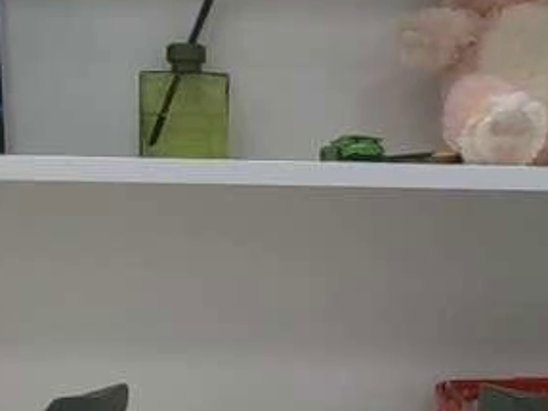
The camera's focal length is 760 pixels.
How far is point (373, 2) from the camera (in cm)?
78.2
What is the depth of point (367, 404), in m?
0.817
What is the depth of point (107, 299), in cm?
79.5
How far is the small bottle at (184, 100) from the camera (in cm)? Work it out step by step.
Physical size: about 8.6 cm
Endpoints: (140, 100), (228, 100)
Size in the image = 228 - 140 = 88 px
Depth = focal length * physical size / size in the image = 760 * 8.6 / 88 = 74.3 cm
